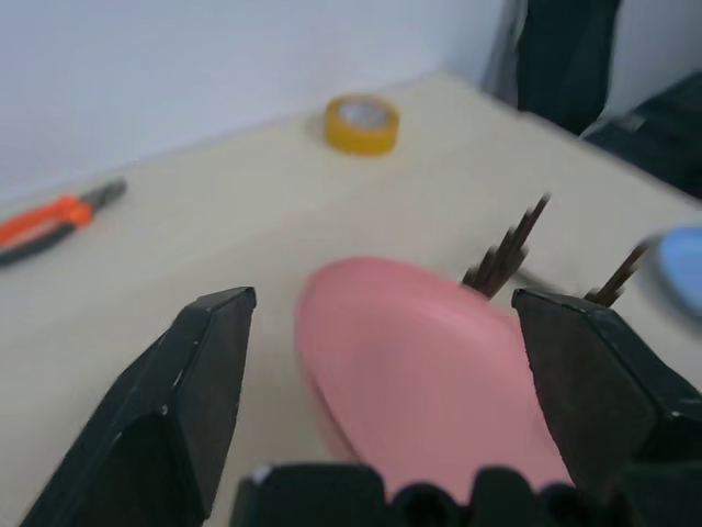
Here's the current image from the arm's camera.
**Question:** Please compute the straight-line distance between the point at (x=479, y=30) and the point at (x=562, y=57).
(A) 1291mm
(B) 362mm
(C) 684mm
(D) 192mm
**Answer:** (D) 192mm

**Question:** What's the camera depth reading for the point at (x=203, y=492)?
(A) 122mm
(B) 67mm
**Answer:** (B) 67mm

**Question:** How much distance separates the camera from the point at (x=479, y=30)?
(A) 790mm
(B) 1217mm
**Answer:** (A) 790mm

**Question:** Judging from the image, how far is the point at (x=441, y=77) from the point at (x=217, y=449)?
(A) 1801mm
(B) 819mm
**Answer:** (B) 819mm

**Question:** Between the point at (x=562, y=57) and the point at (x=351, y=133), what's closest to the camera?
(A) the point at (x=562, y=57)
(B) the point at (x=351, y=133)
**Answer:** (B) the point at (x=351, y=133)

**Question:** distance camera the point at (x=441, y=77)
(A) 780mm
(B) 1632mm
**Answer:** (A) 780mm

